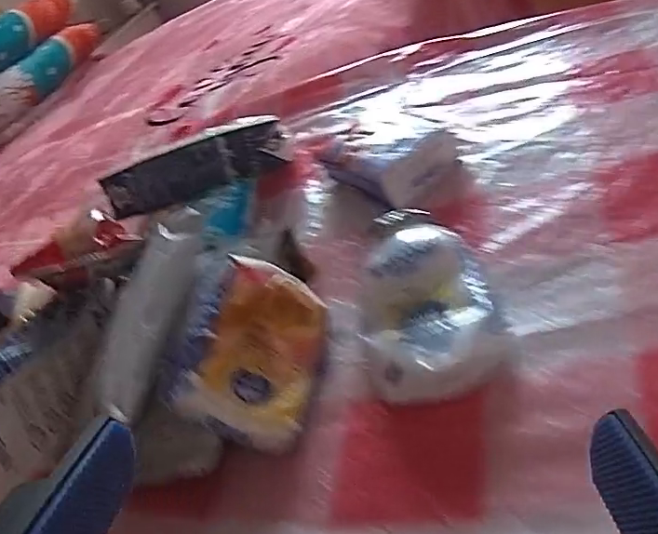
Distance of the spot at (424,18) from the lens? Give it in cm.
91.1 cm

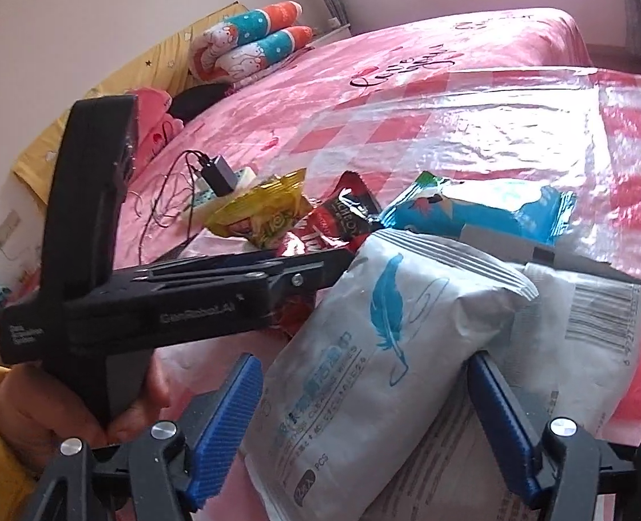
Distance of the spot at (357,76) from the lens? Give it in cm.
91.0 cm

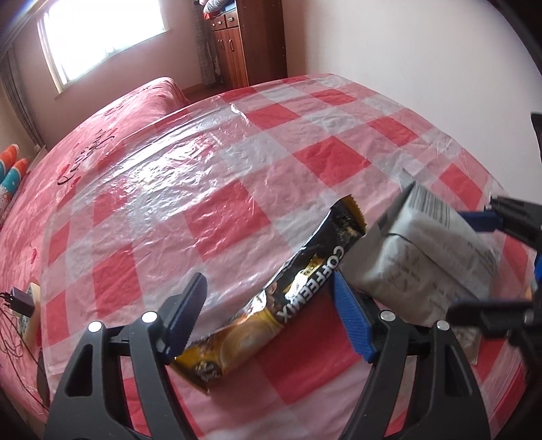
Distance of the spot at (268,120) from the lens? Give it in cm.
23.3 cm

